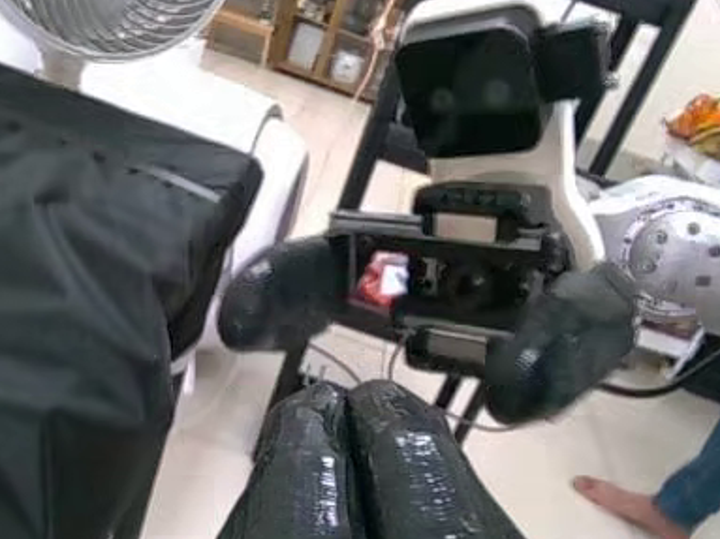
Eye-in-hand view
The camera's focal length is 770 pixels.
1. In this picture, how far from the camera is the surface at 264,318?
9.0 in.
2. distance from camera to the surface at 705,282?
12.0 in.
3. Which one is farther, camera-wise: the surface at 74,145 or the surface at 634,271?
The surface at 74,145.
4. does the surface at 136,175 sit closer to the lens than the surface at 435,151 does
(Y/N)
N.
5. In this picture, how far from the camera is the surface at 74,350?
11.5 in.
6. Distance, the surface at 264,318 to the surface at 74,145?
12.6 in.
